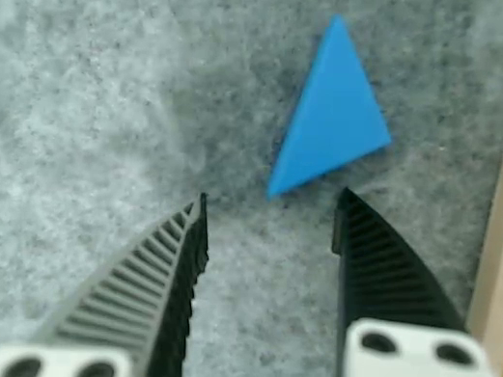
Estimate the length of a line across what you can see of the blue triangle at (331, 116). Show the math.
Actual span ≈ 2.5 cm
Endpoints: (298, 104), (390, 140)
Span in pixels = √((390 − 298)² + (140 − 104)²) = 99 px
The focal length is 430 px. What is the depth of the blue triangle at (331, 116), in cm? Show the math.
Depth = focal length × actual span / span in pixels = 430 × 2.5 / 99 = 10.9 cm
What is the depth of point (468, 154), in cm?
12.1
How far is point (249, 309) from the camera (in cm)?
13.2
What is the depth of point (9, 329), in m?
0.13
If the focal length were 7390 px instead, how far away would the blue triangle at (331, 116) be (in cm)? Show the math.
Depth = focal length × actual span / span in pixels = 7390 × 2.5 / 99 = 186.6 cm
